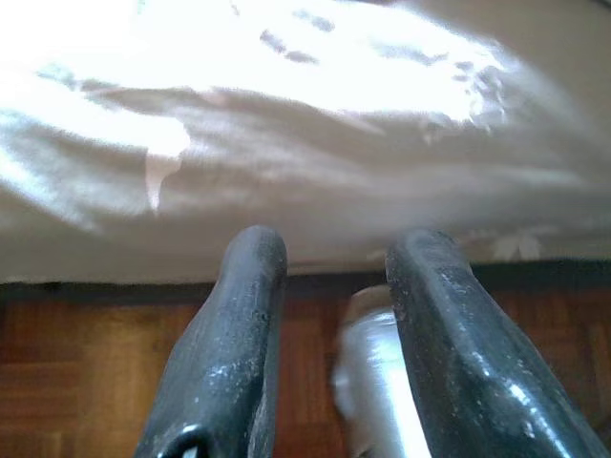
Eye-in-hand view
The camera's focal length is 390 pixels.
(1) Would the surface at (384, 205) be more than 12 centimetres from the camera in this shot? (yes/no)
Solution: yes
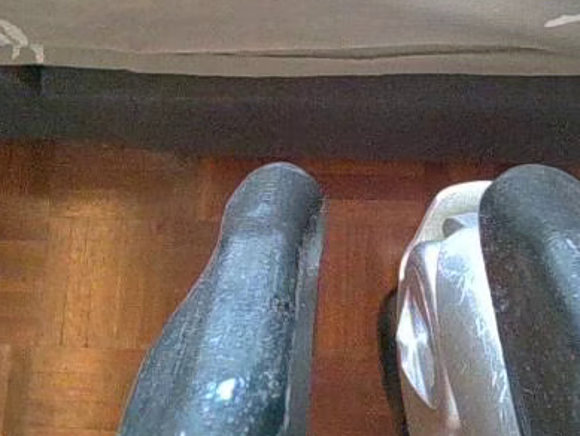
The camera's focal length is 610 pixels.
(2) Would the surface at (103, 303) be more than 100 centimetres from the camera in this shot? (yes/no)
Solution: no
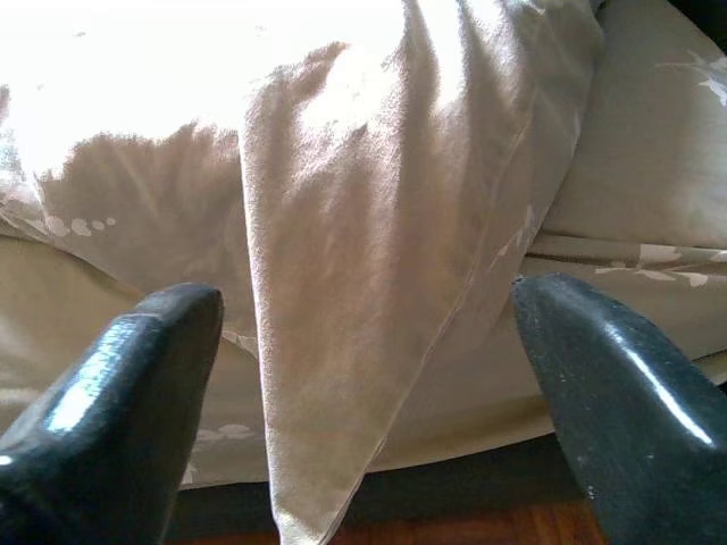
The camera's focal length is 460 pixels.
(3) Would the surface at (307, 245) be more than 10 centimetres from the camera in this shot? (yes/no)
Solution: yes
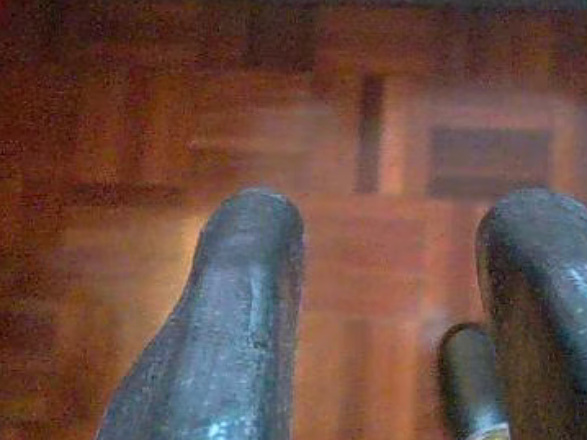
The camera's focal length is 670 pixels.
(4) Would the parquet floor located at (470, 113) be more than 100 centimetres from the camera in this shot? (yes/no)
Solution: no
